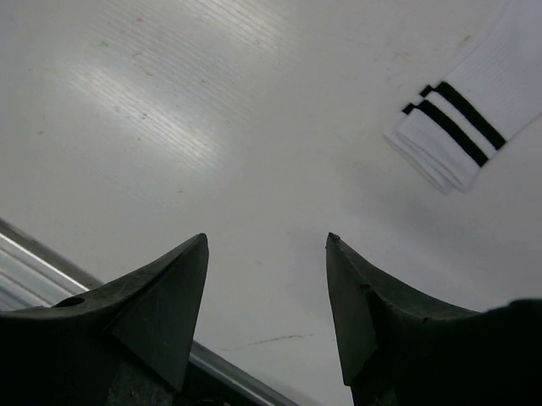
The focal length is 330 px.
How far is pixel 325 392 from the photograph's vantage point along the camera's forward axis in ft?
1.155

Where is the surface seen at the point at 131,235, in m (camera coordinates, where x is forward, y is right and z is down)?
(0.332, -0.146, 0.034)

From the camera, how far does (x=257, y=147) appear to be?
29.3 centimetres

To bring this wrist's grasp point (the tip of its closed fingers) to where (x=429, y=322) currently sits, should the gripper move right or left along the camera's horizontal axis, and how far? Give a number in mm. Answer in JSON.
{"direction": "right", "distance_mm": 27}

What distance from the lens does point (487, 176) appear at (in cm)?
27.4

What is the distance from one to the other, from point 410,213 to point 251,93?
172 mm

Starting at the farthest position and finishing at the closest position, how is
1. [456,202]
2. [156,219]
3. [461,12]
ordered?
[156,219]
[456,202]
[461,12]

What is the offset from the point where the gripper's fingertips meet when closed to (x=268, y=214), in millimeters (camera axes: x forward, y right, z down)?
(158, -3, -6)

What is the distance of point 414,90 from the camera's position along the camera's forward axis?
26.5 centimetres

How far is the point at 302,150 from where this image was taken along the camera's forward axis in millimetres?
289

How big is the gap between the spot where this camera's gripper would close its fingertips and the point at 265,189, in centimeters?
15.6

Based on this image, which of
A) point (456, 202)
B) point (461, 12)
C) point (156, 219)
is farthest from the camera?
point (156, 219)

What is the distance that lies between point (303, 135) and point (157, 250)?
0.601ft

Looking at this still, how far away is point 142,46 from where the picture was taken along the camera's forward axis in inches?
11.14

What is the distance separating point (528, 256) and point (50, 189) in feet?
1.482

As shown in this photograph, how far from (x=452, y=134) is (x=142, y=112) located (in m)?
0.265

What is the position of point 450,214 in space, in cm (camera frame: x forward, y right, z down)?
(28.6, 14.9, 1.1)

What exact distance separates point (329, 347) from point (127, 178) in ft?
0.855

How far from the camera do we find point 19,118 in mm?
314

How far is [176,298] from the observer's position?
104mm

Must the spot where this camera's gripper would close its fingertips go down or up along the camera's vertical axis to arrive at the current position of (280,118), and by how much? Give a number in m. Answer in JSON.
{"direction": "up", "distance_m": 0.089}

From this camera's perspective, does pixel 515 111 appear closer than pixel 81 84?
Yes

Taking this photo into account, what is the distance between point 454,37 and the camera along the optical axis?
251 millimetres

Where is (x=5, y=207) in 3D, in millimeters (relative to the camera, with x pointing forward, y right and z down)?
(343, -283, 7)

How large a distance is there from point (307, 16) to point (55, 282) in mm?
366

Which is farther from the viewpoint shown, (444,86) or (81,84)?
(81,84)

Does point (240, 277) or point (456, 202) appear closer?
point (456, 202)
